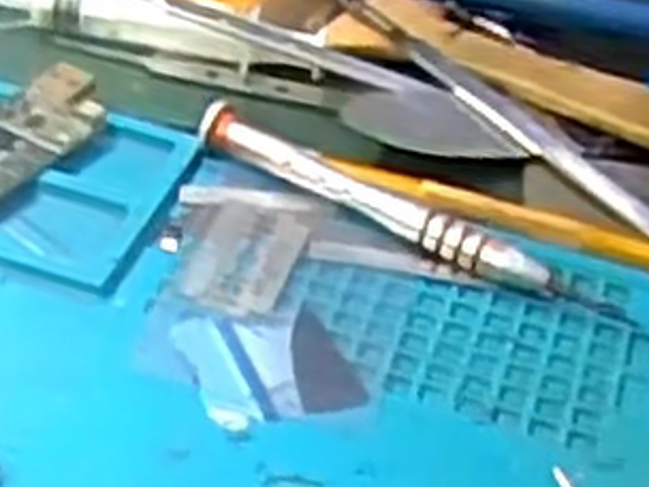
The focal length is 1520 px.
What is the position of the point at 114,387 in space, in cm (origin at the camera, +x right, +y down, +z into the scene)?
(-4.4, 3.0, 31.9)

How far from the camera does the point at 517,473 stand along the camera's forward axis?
0.318m

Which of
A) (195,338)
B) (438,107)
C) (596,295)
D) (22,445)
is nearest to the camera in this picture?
(22,445)

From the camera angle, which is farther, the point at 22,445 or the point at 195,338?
the point at 195,338

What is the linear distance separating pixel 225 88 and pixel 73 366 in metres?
0.129

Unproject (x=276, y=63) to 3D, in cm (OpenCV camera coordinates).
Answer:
(-1.3, -5.0, 42.8)

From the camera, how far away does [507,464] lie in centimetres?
32.1

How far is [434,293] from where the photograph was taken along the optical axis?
1.186 feet

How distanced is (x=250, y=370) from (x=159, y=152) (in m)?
0.082

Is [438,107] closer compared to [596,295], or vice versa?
[596,295]

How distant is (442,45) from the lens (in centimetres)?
44.5

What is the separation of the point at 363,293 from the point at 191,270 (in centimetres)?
4.0

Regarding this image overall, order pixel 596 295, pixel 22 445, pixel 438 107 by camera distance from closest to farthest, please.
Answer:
pixel 22 445
pixel 596 295
pixel 438 107

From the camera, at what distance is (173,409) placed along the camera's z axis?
31.5 cm

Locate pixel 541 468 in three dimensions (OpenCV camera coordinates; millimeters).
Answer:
(44, 46, 322)

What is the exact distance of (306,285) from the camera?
0.355 metres

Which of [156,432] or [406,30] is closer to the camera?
[156,432]

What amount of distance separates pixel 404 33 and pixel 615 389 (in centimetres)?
14.2

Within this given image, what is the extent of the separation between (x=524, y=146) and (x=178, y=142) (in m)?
0.092

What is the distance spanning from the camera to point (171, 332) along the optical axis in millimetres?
335

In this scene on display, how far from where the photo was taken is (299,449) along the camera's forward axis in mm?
313

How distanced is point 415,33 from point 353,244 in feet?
0.324

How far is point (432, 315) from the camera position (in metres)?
0.356
